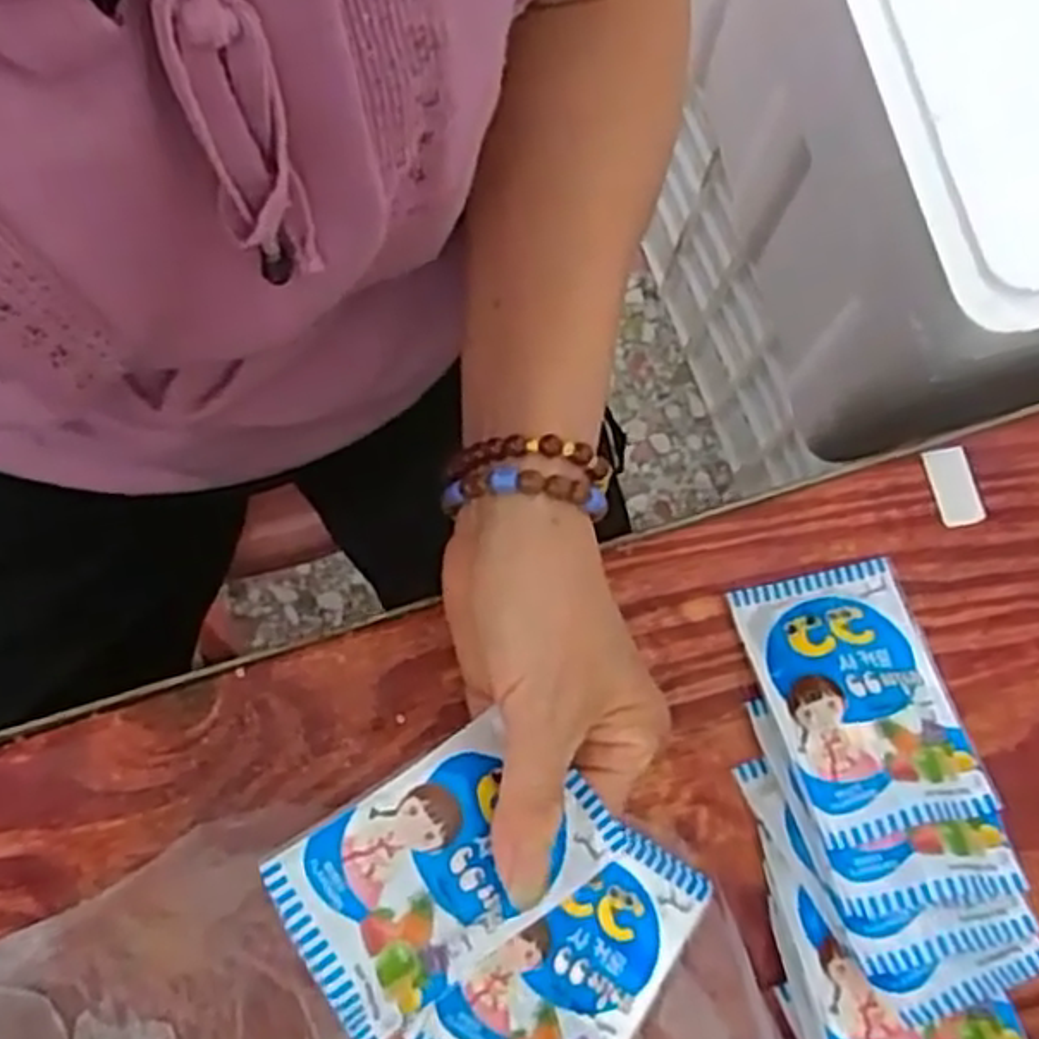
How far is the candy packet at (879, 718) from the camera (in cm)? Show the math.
Opposite edges: (815, 571), (916, 826)
True size ≈ 10.2 cm
Size in the image = √((916 − 815)² + (826 − 571)²) = 274 px
Focal length ≈ 1040 px
Distance = focal length × true size ÷ size in the image = 1040 × 10.2 ÷ 274 = 38.7 cm
